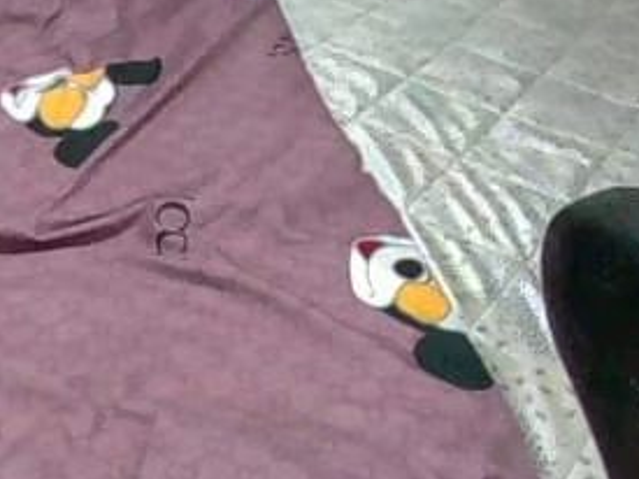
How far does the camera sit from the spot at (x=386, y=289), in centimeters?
62.1 centimeters.

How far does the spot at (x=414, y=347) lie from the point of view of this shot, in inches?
23.1 inches.

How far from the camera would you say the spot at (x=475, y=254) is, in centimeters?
69.4 centimeters.

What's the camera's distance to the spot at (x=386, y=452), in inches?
19.9 inches.

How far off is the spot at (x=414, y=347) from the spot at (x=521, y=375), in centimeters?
7.4 centimeters.

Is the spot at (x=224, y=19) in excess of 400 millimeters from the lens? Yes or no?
Yes.

